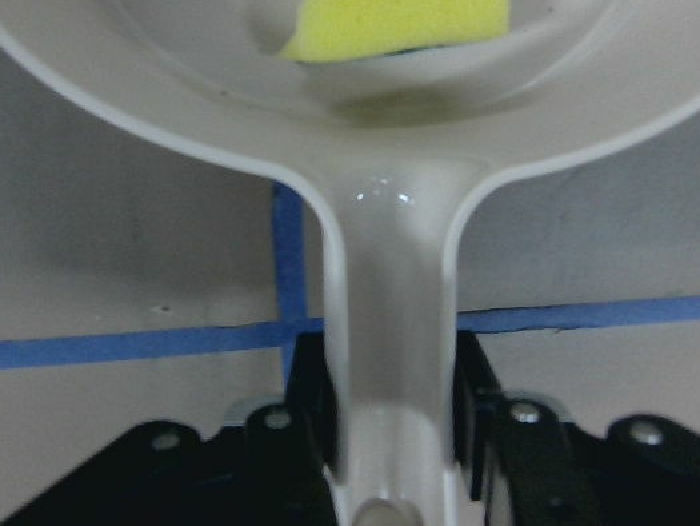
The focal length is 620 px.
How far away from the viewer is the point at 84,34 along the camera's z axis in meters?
0.152

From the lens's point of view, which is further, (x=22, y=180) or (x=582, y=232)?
(x=582, y=232)

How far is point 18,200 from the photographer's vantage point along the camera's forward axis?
19.2cm

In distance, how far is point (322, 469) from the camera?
0.313ft

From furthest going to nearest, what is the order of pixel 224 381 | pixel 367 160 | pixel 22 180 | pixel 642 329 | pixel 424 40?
pixel 642 329 → pixel 224 381 → pixel 22 180 → pixel 424 40 → pixel 367 160

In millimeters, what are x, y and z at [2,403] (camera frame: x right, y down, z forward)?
(-115, 47, 203)

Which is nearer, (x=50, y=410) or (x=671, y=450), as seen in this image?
(x=671, y=450)

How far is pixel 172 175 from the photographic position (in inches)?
7.88

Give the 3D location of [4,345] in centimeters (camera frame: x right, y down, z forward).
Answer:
(-11.3, 2.7, 20.0)

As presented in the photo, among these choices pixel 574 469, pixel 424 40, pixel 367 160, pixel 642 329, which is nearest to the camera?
pixel 574 469

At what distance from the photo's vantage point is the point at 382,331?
142 millimetres

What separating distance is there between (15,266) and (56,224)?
19 millimetres

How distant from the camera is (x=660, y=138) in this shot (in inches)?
8.88

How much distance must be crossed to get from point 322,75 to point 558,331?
0.130 meters

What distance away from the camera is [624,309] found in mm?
236

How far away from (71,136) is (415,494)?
148mm

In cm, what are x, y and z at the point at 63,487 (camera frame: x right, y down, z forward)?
(-4.3, 3.4, 9.3)

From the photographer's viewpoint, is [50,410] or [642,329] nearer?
[50,410]

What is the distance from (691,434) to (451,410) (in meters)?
0.048

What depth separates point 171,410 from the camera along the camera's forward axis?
0.215 m

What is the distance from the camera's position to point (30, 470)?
207 millimetres

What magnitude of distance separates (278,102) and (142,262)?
2.84 inches
